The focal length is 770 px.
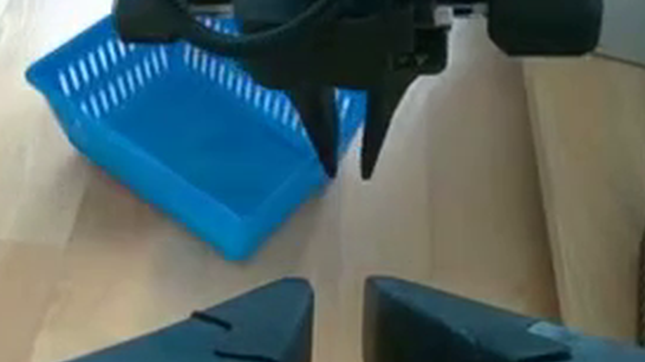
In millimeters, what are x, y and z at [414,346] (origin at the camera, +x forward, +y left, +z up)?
(84, -10, -18)

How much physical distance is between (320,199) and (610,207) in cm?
15.6

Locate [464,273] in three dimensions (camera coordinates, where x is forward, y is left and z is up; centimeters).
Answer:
(42.2, -7.6, -5.0)

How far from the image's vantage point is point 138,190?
41.6 cm

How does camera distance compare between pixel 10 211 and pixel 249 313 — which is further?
pixel 10 211

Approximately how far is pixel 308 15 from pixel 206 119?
23.9 centimetres

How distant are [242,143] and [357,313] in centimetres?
13.1

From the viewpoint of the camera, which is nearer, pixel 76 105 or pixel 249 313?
pixel 249 313

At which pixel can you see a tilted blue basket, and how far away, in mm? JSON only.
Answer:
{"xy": [194, 152], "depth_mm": 456}

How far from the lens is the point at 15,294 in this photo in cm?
38.3

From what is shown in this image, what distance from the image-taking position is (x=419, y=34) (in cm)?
27.7

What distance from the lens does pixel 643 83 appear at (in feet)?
1.542

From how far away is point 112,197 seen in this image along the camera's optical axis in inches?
17.00

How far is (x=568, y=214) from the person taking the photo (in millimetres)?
402

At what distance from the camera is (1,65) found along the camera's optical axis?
49.8 cm

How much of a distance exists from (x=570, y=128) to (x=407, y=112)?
10.6 cm

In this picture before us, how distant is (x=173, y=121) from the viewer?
0.470 metres

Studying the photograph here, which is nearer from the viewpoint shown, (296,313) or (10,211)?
(296,313)
